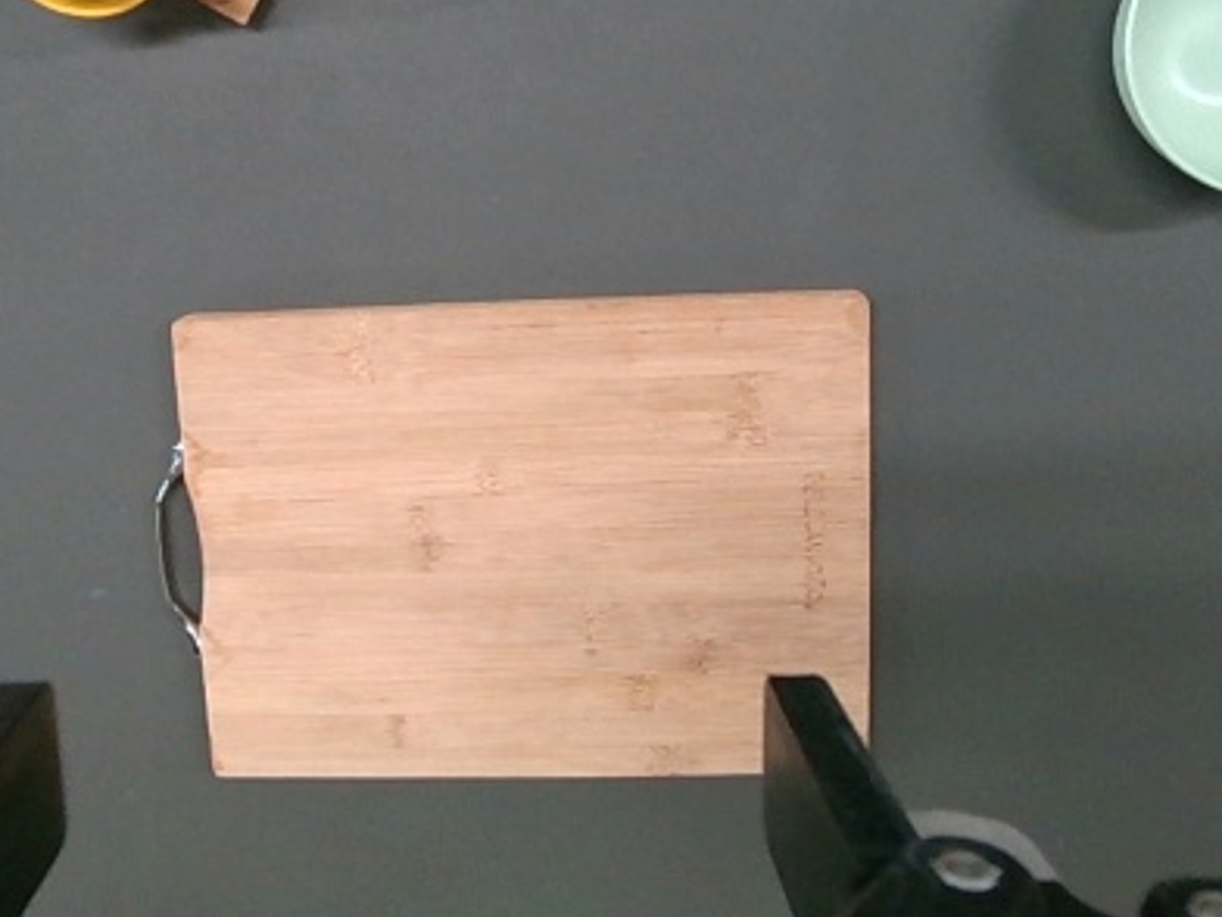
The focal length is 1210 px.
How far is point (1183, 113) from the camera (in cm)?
54.0
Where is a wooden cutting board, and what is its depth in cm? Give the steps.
Pixel: (522, 538)
Opposite edges: (202, 548), (869, 531)
Apparent size = √((869 − 202)² + (548 − 531)²) = 667 px
True size ≈ 32.4 cm
Depth = focal length × true size ÷ apparent size = 1210 × 32.4 ÷ 667 = 58.8 cm
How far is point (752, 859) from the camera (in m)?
0.61
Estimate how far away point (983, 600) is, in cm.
58.6
